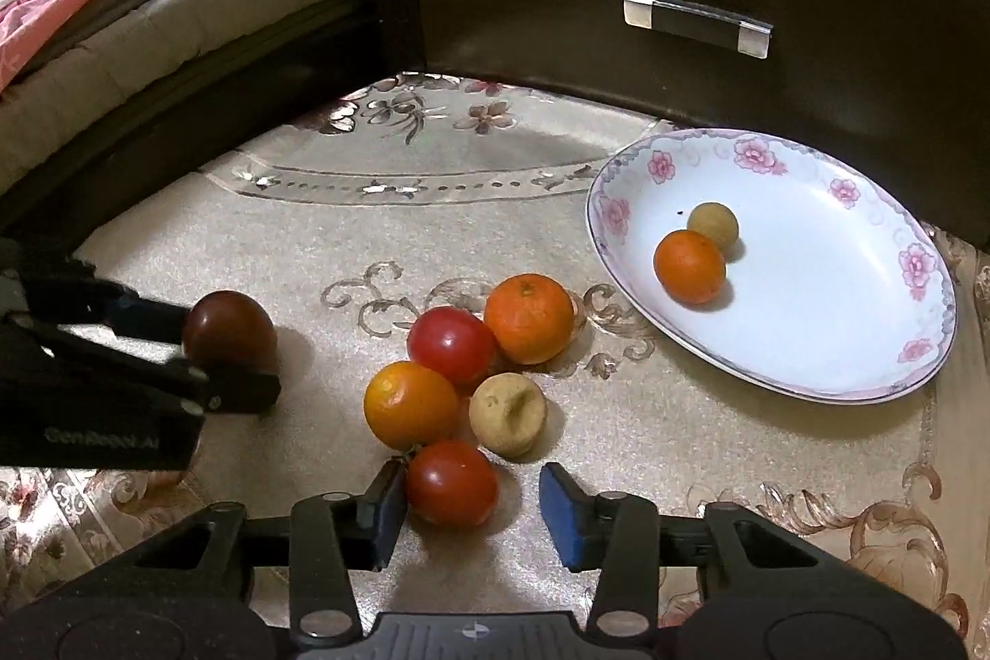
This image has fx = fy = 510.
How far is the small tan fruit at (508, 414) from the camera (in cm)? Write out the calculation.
Real span ≈ 2.6 cm
Edges: (472, 396), (541, 430)
Apparent span = sqrt((541 - 472)^2 + (430 - 396)^2) = 77 px
Distance from the camera = focal length * real span / apparent span = 510 * 2.6 / 77 = 17.2 cm
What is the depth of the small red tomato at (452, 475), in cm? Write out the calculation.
Real span ≈ 2.7 cm
Edges: (447, 525), (457, 441)
Apparent span = sqrt((457 - 447)^2 + (525 - 441)^2) = 85 px
Distance from the camera = focal length * real span / apparent span = 510 * 2.7 / 85 = 16.2 cm
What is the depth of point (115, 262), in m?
0.257
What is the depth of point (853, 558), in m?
0.129
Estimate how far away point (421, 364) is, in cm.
18.4
